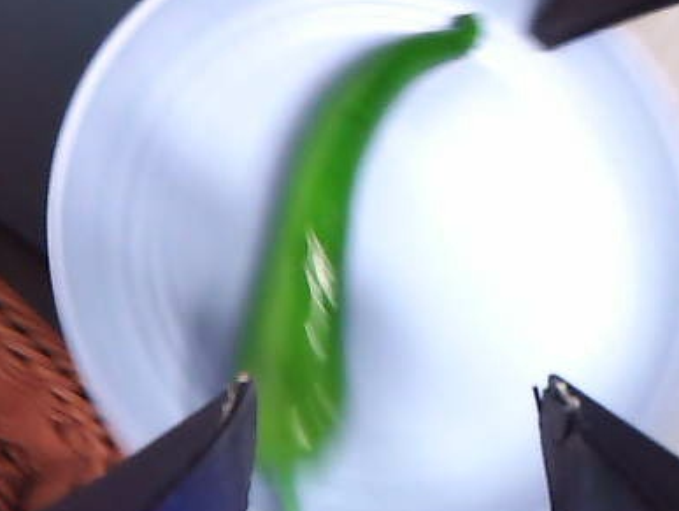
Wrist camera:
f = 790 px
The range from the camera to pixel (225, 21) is 10.1 inches.
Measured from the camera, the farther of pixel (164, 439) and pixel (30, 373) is pixel (30, 373).
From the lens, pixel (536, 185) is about 12.2 inches away.
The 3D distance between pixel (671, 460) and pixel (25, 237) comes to 11.3 inches.
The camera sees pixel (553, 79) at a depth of 11.4 inches.
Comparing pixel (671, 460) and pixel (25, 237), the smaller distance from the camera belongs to pixel (671, 460).
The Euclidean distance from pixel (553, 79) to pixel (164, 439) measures 8.9 inches.
